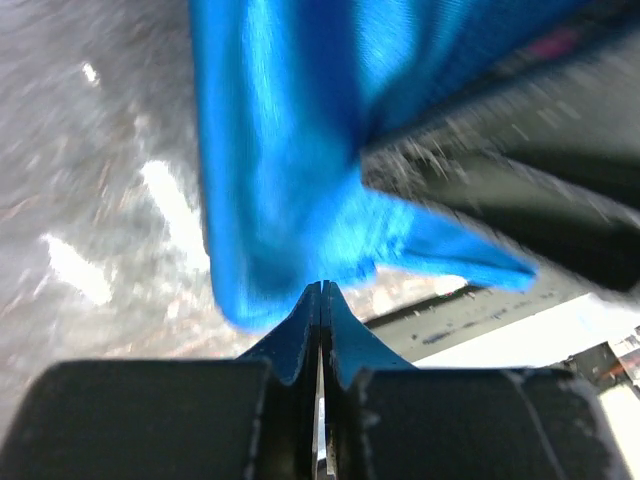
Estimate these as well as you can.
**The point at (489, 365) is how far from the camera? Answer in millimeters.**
532 millimeters.

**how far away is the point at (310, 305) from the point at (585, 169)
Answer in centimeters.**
7.7 centimeters.

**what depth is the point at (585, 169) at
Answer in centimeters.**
8.3 centimeters.

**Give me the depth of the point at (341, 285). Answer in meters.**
0.181 meters.

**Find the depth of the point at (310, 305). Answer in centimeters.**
11.7 centimeters.

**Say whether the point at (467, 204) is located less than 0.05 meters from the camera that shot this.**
Nope.

